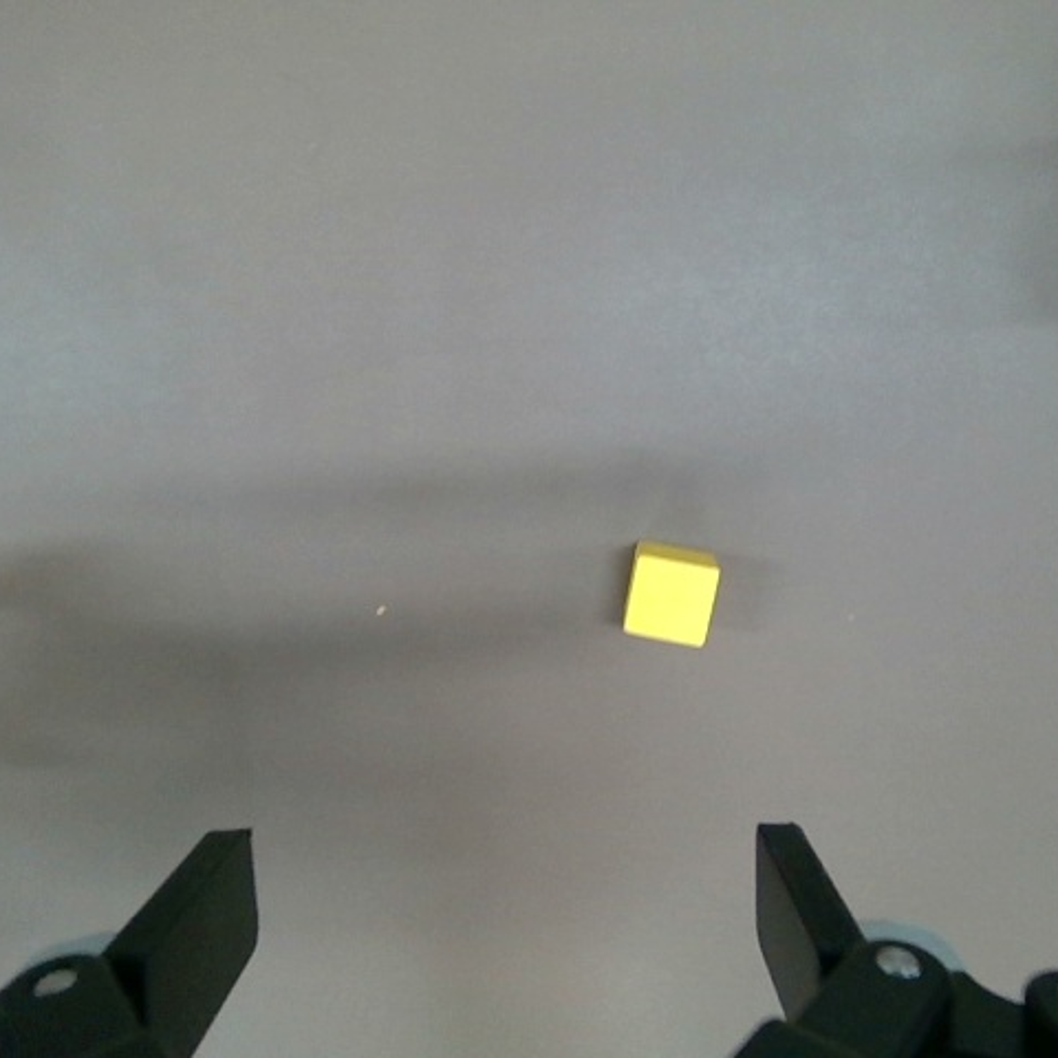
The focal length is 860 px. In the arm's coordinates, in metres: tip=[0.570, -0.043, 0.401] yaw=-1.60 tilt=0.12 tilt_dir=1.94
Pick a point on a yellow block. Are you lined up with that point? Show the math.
Yellow block: at (668, 591)
Spot straight below the gripper: (606, 525)
Offset right in the picture ≈ 0.040 m
Offset up in the picture ≈ -0.034 m
Picture right, in the arm's axes = (cos(yaw), sin(yaw)) = (cos(-1.60), sin(-1.60)) = (-0.029, -1.000)
Picture up, in the arm's axes = (-sin(yaw), cos(yaw)) = (1.000, -0.029)
Move = offset right * picture right + offset up * picture up = 0.040 * (-0.029, -1.000) + (-0.034) * (1.000, -0.029) = (-0.035, -0.039) m
Target = tip + move = (0.570, -0.043) + (-0.035, -0.039) = (0.535, -0.082) m
Length of the move = sqrt((-0.035)^2 + (-0.039)^2) = 0.052 m
Lined up (within 0.02 m)? 0.052 >= 0.02, so no
